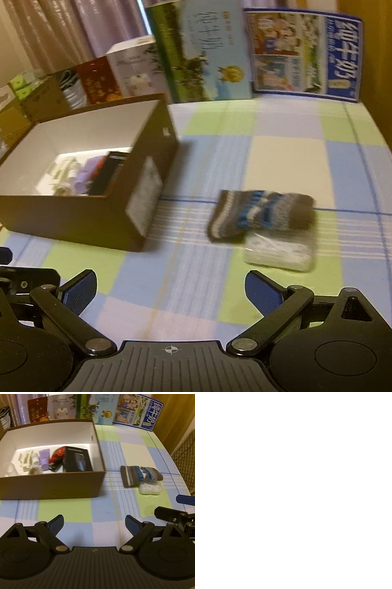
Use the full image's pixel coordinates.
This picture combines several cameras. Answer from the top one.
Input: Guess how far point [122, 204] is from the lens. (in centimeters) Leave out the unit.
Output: 27.8
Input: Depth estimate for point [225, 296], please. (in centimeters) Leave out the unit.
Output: 26.9
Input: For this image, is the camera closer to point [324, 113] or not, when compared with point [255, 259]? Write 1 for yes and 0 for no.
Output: 0
